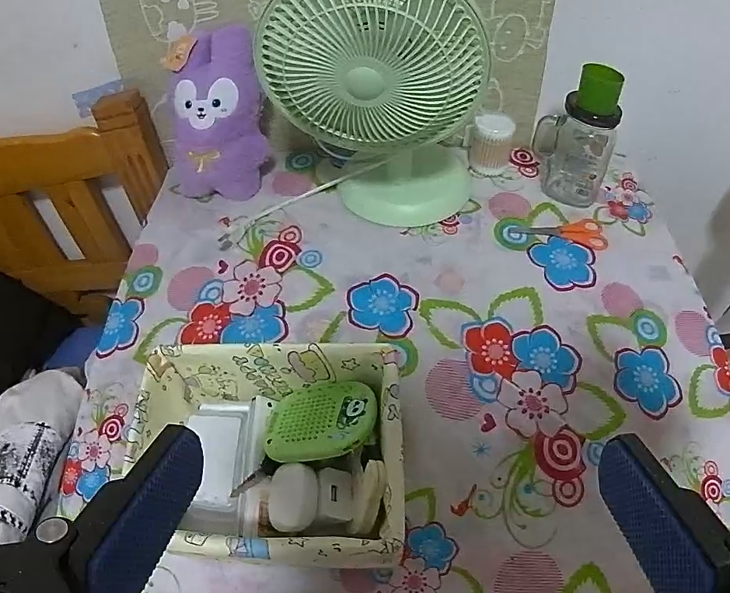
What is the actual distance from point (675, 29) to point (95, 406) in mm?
884

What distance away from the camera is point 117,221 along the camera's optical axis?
0.77 metres

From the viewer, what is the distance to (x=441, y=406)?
1.391 feet

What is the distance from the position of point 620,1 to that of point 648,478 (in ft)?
2.15

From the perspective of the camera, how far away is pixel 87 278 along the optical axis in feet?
2.77

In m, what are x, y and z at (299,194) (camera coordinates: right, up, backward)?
(-0.087, 0.135, -0.621)

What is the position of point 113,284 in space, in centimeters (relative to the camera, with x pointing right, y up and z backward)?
(-50.1, 2.4, -85.5)

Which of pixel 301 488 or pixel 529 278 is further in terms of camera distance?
pixel 529 278

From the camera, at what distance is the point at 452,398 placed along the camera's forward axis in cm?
42.9

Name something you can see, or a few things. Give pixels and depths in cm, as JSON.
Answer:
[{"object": "white flat box", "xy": [221, 450], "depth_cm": 36.8}, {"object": "green desk fan", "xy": [377, 77], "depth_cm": 37.8}, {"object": "purple plush", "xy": [218, 116], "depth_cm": 54.2}, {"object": "pale yellow fabric box", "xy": [392, 434], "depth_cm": 31.4}, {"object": "cotton swab jar", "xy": [494, 143], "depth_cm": 58.7}, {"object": "green round panda case", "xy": [319, 423], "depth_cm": 34.7}]

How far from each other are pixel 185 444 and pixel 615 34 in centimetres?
69.6

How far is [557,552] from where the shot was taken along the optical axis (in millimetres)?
330

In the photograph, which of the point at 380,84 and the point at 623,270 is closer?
the point at 380,84

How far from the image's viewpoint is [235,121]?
55.0cm

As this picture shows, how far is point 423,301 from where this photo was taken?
0.50m

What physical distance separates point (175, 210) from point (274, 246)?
17.7cm

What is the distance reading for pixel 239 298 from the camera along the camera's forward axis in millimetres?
518

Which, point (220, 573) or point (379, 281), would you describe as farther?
point (379, 281)
